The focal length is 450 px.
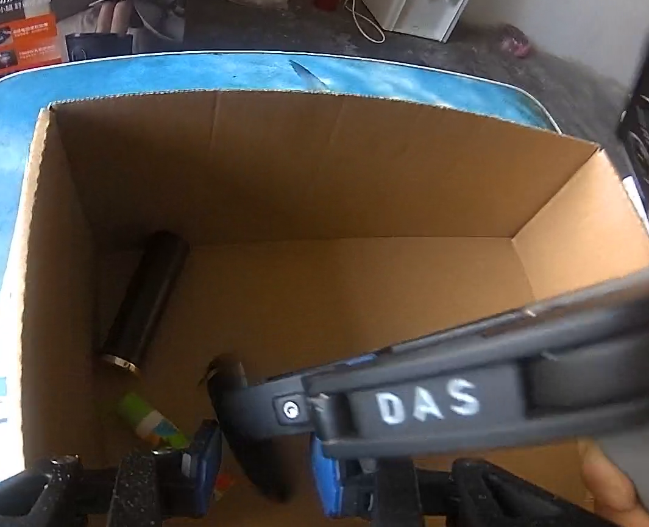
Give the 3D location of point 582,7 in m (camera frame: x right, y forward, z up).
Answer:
(1.193, 1.576, 1.189)

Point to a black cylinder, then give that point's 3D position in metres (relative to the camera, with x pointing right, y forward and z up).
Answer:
[147,305], at (-0.091, 0.220, -0.020)

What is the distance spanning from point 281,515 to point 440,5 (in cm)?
157.9

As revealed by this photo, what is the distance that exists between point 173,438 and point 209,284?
92 millimetres

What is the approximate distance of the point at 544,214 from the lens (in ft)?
1.028

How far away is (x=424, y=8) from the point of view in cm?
134.3

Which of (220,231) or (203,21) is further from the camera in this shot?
(203,21)

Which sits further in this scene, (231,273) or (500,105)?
(500,105)

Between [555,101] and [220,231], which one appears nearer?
[220,231]

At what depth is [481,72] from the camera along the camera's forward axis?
1474 millimetres

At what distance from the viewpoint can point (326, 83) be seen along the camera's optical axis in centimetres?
39.1

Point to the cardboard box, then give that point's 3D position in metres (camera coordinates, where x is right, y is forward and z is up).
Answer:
[323, 183], at (0.000, 0.248, 0.044)

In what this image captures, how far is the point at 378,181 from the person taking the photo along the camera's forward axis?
0.258 metres

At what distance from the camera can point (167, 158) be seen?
0.201 metres

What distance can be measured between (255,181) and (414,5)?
1417mm

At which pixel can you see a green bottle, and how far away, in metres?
[147, 418], 0.195 metres

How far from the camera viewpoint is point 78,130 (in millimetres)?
168

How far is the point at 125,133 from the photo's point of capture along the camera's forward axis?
0.180 meters

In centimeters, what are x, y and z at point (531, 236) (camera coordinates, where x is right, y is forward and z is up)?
(16.1, 32.7, 2.5)

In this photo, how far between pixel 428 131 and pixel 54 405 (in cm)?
21.1
